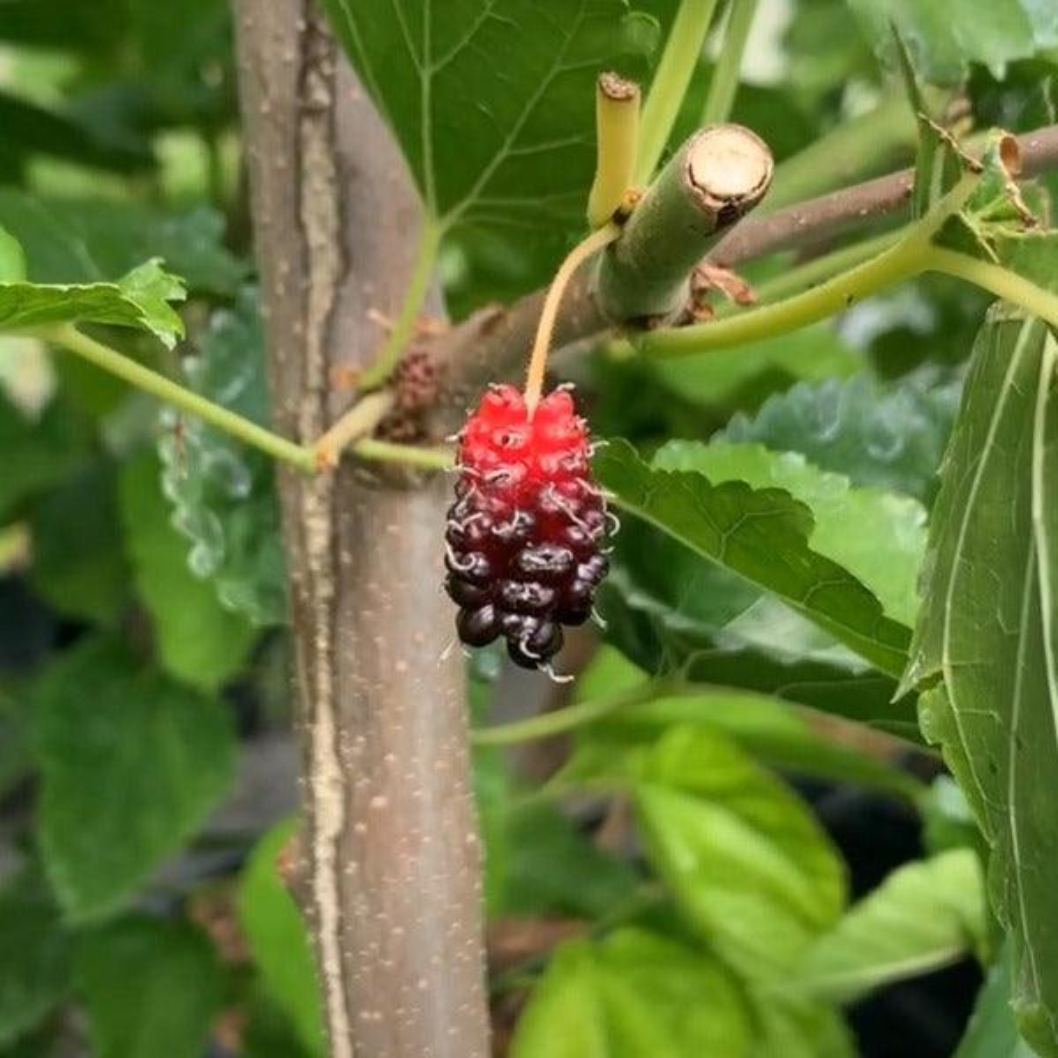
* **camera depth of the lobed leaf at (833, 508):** 27 cm
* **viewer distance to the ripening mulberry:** 21 cm
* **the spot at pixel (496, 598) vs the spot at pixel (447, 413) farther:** the spot at pixel (447, 413)
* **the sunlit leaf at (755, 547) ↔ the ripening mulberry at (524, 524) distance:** 3 cm
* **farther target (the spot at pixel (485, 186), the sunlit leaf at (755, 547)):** the spot at pixel (485, 186)
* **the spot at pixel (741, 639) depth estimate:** 27 cm
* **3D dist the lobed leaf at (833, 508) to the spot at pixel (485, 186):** 5 cm
